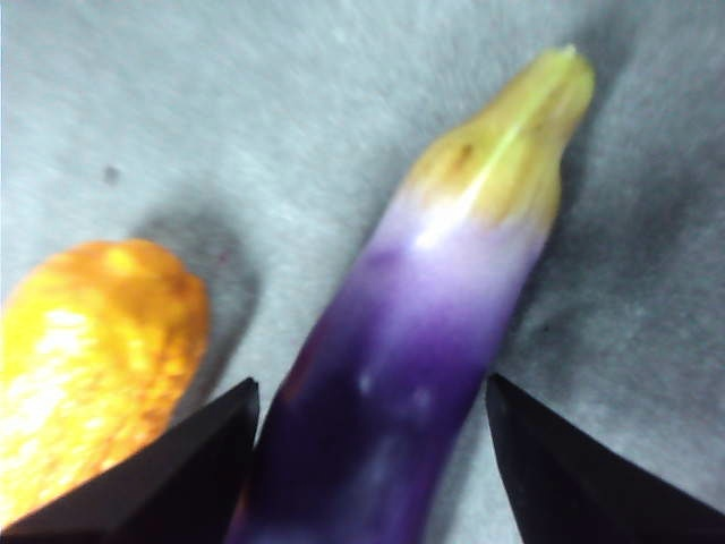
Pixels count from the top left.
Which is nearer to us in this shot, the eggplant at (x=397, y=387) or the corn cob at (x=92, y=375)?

the eggplant

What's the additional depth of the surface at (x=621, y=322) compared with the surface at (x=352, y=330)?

0.022 metres

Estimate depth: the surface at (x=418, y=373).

0.096 metres

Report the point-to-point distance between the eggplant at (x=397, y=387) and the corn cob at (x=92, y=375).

0.074 metres

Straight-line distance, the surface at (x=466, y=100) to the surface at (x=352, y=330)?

0.064 metres

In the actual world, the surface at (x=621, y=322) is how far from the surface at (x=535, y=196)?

0.043 metres

